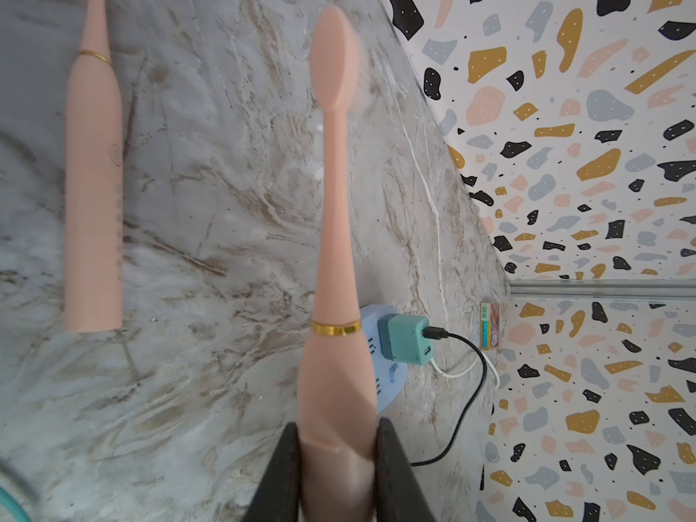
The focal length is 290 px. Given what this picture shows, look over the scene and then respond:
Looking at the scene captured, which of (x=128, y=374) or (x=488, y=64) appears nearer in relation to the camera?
(x=128, y=374)

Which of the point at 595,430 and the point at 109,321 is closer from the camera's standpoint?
the point at 109,321

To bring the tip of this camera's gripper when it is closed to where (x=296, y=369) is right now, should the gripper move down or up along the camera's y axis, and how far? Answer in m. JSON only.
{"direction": "down", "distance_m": 0.038}

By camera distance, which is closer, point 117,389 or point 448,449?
point 117,389

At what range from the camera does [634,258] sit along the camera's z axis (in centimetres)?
62.6

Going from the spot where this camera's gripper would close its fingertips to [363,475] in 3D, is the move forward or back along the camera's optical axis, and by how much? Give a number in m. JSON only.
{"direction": "back", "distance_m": 0.021}

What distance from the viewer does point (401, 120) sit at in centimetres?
40.6

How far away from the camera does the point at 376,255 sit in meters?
0.355

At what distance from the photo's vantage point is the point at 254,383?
0.228m

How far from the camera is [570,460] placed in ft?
1.965

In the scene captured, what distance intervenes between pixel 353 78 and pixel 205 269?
0.159 metres

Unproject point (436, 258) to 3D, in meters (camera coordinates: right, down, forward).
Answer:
(0.137, -0.003, 0.472)

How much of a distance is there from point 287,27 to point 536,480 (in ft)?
2.715

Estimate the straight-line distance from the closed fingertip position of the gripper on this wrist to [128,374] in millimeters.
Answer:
147

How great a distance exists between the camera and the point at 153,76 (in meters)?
0.183

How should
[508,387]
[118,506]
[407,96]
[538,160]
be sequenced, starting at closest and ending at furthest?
[118,506]
[407,96]
[538,160]
[508,387]

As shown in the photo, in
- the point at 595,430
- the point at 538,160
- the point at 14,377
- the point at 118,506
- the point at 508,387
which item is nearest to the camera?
the point at 14,377

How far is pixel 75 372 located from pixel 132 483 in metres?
0.073

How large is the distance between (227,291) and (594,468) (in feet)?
2.477

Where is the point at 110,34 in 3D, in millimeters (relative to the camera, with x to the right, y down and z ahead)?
(-139, -124, 167)

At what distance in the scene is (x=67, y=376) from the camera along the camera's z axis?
14.6 cm

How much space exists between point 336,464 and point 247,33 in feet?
0.928

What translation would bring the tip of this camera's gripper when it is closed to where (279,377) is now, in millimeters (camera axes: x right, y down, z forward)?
(-54, 41, 153)

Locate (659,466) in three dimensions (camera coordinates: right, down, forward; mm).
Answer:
(548, 340, 541)

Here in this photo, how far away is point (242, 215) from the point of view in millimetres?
225

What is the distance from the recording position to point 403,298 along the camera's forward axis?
0.395 meters

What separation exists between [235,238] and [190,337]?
2.89 inches
